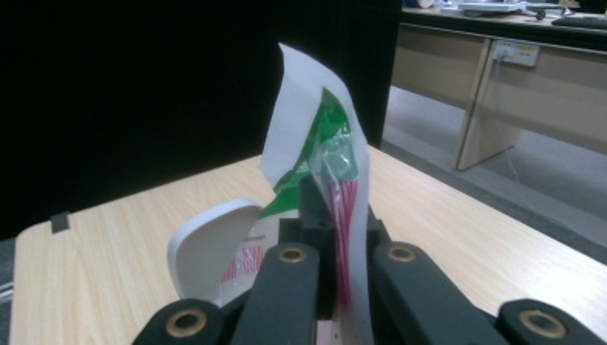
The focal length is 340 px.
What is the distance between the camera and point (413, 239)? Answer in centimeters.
45.8 centimeters
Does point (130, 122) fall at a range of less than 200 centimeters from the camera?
Yes
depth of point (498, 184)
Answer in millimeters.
1681 millimeters
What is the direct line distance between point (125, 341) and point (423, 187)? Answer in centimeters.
47.0 centimeters
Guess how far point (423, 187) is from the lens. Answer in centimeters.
56.6 centimeters
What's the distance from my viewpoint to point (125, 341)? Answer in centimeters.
32.8 centimeters
